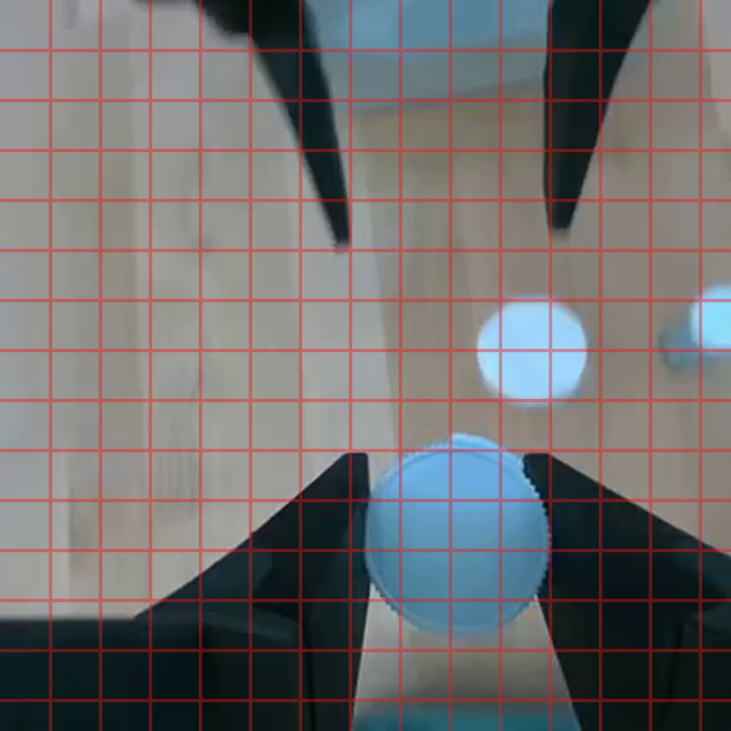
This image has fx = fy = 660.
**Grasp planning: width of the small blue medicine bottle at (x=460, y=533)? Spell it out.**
three centimetres

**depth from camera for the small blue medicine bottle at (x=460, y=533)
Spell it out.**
nine centimetres

